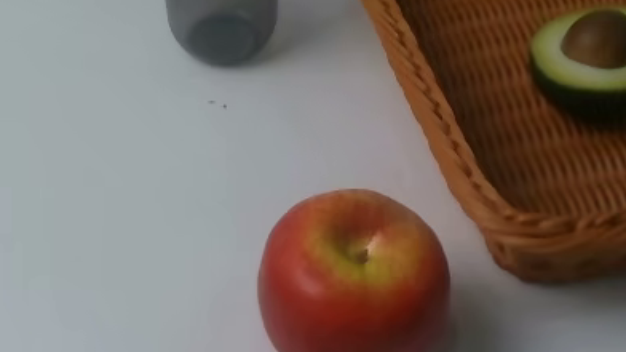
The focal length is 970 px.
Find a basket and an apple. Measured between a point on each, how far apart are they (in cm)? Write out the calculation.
Basket: pixel (585, 256), depth ≈ 42.1 cm
Apple: pixel (353, 290), depth ≈ 39.0 cm
Difference across the image ≈ 10.5 cm
Depth difference = 42.1 - 39.0 = 3.1 cm
Distance = √(difference across the image² + depth difference²) = √(10.5² + 3.1²) = 10.9 cm
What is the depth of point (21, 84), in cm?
57.8
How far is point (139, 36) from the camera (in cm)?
60.2
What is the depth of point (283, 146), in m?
0.538
